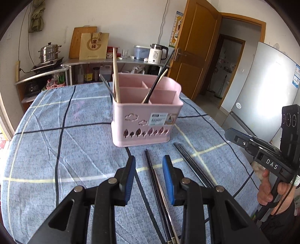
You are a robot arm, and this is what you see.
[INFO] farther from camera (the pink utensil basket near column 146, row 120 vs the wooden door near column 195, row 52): the wooden door
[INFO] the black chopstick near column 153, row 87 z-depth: 226 millimetres
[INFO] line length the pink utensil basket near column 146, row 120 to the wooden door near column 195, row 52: 1555 millimetres
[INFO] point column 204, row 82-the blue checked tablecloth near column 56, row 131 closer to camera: the blue checked tablecloth near column 56, row 131
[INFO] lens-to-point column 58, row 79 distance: 837 millimetres
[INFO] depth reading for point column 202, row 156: 277 millimetres
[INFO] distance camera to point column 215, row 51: 2173 millimetres
